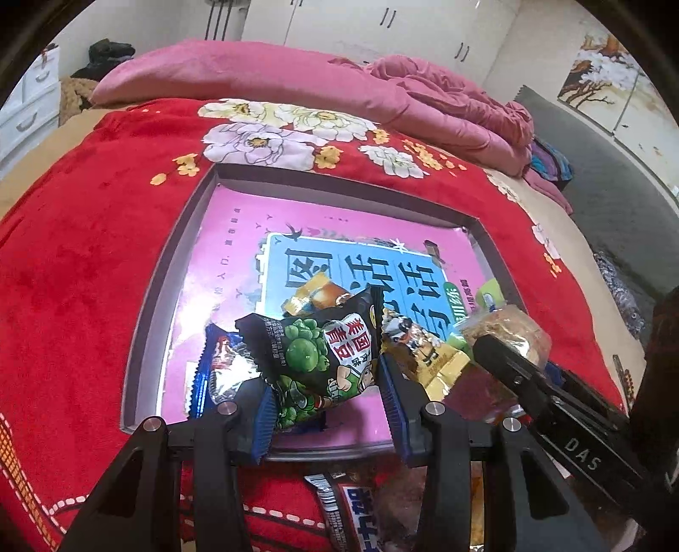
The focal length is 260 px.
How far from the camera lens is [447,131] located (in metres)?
0.535

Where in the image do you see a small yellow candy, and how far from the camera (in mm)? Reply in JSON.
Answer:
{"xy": [314, 293], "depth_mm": 166}

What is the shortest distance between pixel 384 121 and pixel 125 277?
1.872 ft

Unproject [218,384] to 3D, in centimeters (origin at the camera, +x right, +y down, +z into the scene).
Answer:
(-5.6, 4.5, 11.3)

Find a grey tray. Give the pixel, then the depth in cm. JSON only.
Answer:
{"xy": [169, 271], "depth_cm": 14.7}

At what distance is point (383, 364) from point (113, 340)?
0.162m

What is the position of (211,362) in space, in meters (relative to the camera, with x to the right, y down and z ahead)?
(-0.063, 0.037, 0.120)

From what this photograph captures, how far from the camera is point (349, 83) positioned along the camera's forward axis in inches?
17.71

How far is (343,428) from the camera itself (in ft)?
0.448

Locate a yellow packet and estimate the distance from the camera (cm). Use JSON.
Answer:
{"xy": [424, 353], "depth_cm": 13.2}

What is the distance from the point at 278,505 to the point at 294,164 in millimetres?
310

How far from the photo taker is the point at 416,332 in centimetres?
13.9

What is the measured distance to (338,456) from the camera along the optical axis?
4.07 inches

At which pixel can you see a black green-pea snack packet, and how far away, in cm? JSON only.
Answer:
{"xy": [322, 353], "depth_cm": 10.0}

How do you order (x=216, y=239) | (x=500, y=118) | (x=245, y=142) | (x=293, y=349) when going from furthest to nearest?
(x=500, y=118) > (x=245, y=142) > (x=216, y=239) > (x=293, y=349)

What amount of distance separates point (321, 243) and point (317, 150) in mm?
145

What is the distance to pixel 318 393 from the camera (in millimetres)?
99

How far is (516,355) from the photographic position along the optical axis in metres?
0.116

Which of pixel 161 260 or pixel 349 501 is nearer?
pixel 349 501

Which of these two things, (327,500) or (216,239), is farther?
(216,239)

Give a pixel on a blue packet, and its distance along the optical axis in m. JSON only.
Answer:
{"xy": [212, 365], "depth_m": 0.118}

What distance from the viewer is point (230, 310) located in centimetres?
16.2

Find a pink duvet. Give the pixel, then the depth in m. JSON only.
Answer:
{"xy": [297, 80], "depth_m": 0.403}
